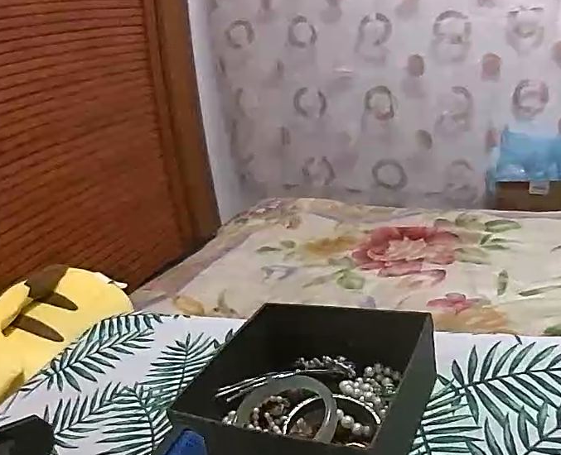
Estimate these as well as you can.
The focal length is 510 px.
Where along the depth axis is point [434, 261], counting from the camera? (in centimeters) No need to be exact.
117

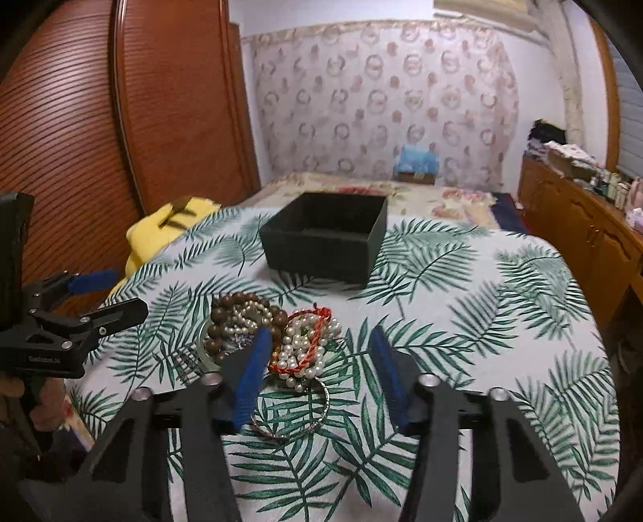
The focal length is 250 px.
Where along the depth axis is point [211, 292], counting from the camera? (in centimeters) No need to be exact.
29

